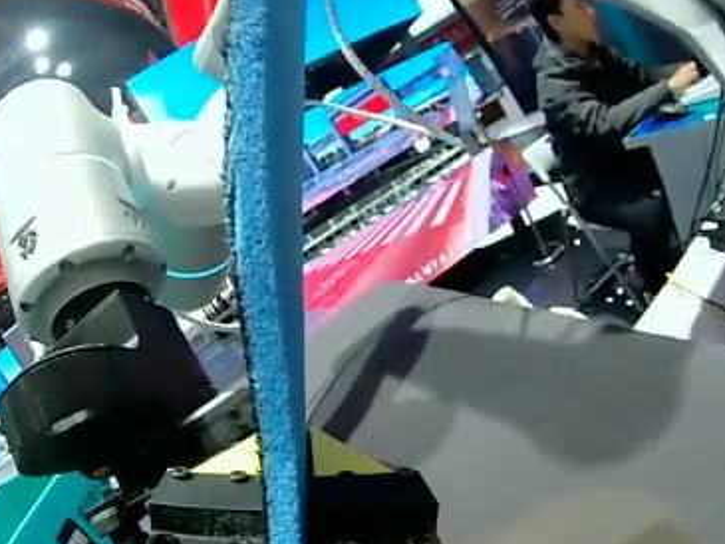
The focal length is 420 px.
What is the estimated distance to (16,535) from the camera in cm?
24.6

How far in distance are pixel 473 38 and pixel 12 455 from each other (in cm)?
569.8

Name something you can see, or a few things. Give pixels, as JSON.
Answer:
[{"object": "insole", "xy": [271, 201]}]

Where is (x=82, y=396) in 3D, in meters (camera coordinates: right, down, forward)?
(-0.092, 0.042, 0.113)

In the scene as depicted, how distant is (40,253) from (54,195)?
0.036 m

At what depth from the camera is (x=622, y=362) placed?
30.7cm

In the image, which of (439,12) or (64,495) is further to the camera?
(439,12)

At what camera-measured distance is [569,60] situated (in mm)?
1145

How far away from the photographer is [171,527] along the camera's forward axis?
0.067 m

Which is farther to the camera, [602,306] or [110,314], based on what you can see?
[602,306]

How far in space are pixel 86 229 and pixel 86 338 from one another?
0.056m

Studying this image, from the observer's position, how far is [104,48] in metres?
4.298

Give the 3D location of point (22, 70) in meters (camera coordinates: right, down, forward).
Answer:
(-4.171, -2.623, 3.545)

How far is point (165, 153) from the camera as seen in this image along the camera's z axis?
26.6cm

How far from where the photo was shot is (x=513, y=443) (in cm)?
30.8

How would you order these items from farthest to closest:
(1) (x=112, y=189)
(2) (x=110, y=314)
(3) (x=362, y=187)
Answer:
(3) (x=362, y=187) → (1) (x=112, y=189) → (2) (x=110, y=314)

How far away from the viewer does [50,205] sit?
173 millimetres

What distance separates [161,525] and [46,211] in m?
0.181
